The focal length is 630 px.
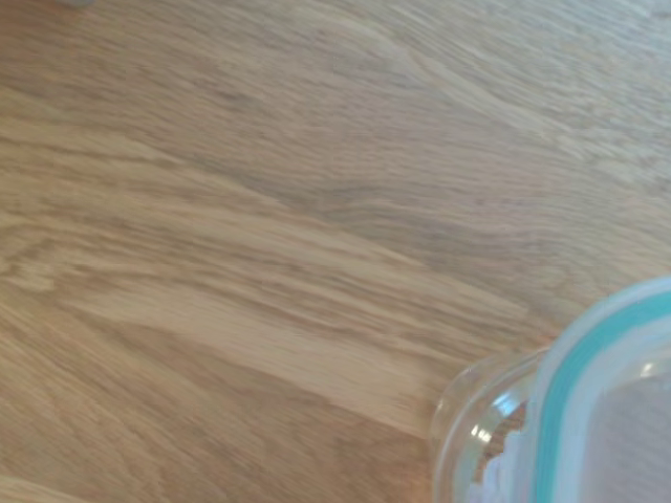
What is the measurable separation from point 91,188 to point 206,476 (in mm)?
90

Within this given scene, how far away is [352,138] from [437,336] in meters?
0.066

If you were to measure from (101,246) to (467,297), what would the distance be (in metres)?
0.110

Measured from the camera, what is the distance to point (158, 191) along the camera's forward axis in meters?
0.181

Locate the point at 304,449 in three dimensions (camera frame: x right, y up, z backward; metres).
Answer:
(-0.012, -0.059, -0.191)

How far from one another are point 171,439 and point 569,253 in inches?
5.31

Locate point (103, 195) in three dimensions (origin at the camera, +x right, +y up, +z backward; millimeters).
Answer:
(-68, 17, -179)

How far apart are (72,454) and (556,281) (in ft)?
0.504

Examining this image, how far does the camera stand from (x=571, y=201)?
20.1 centimetres

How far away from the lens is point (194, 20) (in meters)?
0.181

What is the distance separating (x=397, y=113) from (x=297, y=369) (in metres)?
0.083

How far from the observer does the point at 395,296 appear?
19.3cm

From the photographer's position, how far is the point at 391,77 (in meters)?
0.190

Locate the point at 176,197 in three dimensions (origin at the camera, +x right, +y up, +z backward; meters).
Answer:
(-0.048, 0.017, -0.182)

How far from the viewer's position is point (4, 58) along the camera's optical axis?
173 millimetres

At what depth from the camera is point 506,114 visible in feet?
0.645

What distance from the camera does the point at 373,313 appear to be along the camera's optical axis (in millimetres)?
192

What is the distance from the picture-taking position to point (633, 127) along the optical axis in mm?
203
